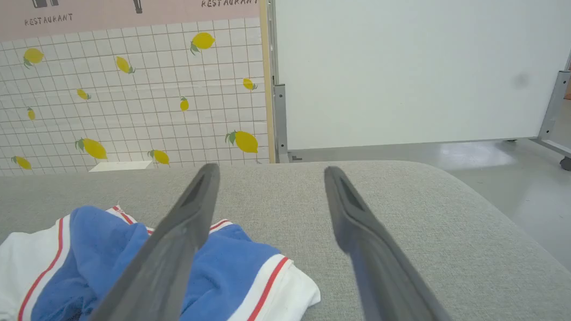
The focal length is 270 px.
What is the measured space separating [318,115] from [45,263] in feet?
3.259

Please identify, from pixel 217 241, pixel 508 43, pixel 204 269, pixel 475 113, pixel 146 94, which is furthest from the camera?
pixel 475 113

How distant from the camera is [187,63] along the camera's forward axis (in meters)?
0.845

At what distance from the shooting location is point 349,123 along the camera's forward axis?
1.147m

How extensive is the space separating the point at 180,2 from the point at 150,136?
1.572 feet

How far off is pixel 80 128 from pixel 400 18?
1.253 m

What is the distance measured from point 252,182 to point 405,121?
37.01 inches

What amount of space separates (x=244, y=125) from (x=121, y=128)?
464 mm

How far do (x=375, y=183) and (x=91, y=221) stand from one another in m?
0.369

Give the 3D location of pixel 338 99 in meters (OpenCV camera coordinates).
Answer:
(0.213, -0.248, 1.094)

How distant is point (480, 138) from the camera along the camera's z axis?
120.5cm

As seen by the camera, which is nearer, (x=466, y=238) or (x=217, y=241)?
(x=217, y=241)

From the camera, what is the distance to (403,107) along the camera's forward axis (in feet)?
3.683

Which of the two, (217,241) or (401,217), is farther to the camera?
(401,217)

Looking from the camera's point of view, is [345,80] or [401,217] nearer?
[401,217]

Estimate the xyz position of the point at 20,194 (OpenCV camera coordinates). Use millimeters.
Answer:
(-437, 58, 393)

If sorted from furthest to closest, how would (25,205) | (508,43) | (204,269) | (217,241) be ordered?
(508,43)
(25,205)
(217,241)
(204,269)

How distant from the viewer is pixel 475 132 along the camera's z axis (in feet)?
3.901

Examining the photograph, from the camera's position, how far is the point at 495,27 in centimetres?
99.3

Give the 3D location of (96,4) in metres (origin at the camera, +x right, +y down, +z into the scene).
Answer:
(-0.589, -0.489, 0.747)

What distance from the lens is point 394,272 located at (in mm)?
68

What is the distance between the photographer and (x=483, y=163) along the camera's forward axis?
47.04 inches

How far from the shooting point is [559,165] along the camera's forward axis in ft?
3.696
